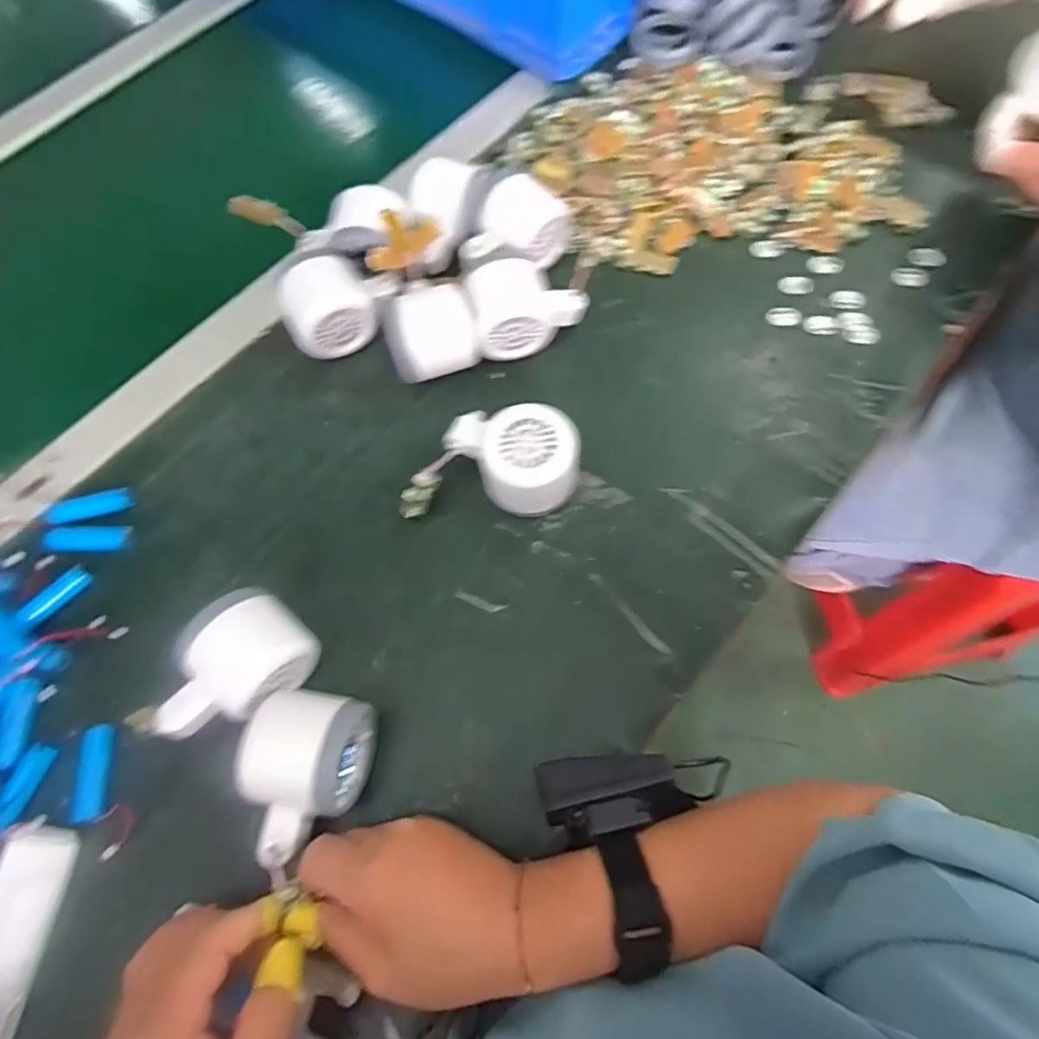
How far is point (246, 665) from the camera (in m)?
0.338
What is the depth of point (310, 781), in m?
0.314
